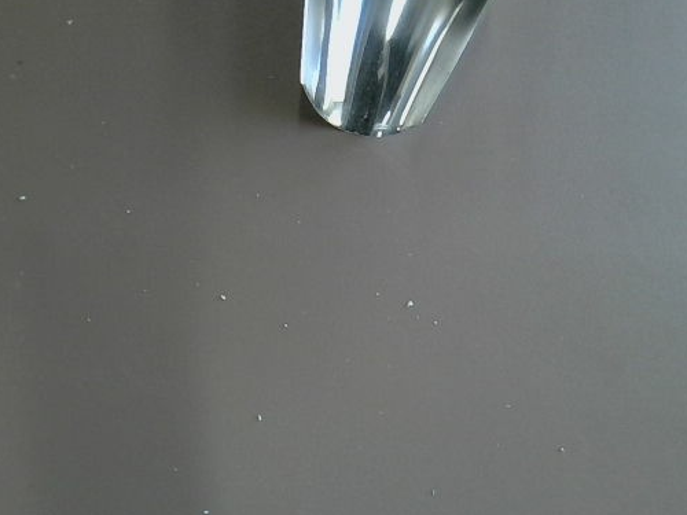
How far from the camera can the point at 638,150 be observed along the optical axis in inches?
14.30

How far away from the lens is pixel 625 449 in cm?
36.8

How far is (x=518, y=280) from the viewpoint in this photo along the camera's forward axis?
1.179ft

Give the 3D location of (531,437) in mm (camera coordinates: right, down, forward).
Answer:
(106, 102, 363)

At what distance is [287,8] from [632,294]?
249 mm

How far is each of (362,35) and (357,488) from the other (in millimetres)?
245

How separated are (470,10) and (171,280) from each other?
210mm

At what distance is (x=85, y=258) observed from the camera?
13.28 inches

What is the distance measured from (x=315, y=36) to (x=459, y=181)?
11.0cm

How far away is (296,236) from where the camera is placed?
347 millimetres

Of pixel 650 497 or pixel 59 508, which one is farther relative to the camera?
pixel 650 497

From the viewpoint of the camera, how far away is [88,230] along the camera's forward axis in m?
0.337

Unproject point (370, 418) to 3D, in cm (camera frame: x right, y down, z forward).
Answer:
(1.5, 9.0, 35.4)

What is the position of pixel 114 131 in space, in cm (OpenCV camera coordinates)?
(-12.2, -6.8, 33.7)

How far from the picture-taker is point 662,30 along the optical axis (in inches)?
14.26

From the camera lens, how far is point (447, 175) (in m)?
0.354

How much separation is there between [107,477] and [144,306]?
0.314 ft

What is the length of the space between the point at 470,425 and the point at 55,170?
26.6 cm

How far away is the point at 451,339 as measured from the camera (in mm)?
357

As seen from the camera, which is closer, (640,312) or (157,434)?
(157,434)

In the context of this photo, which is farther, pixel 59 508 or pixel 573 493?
pixel 573 493
